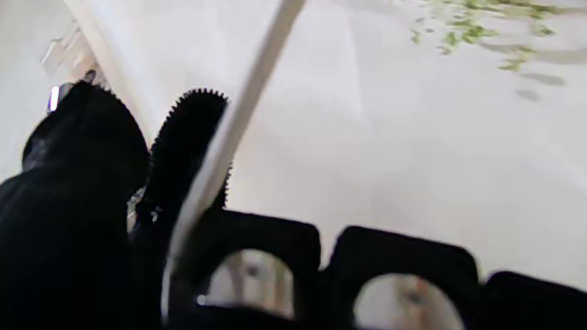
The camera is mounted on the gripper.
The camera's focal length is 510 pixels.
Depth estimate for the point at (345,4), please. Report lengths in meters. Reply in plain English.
From the viewpoint of this photo, the point at (345,4) is 0.52 m away.
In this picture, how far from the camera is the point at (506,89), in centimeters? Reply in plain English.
In camera coordinates, the point at (506,89) has a depth of 43 cm.
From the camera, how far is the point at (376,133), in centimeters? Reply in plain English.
The camera sees the point at (376,133) at a depth of 49 cm.
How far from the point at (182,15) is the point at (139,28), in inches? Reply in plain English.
The vector from the point at (139,28) to the point at (182,15) has a length of 3 in.
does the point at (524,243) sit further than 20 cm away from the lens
yes
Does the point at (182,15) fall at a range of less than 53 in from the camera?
yes
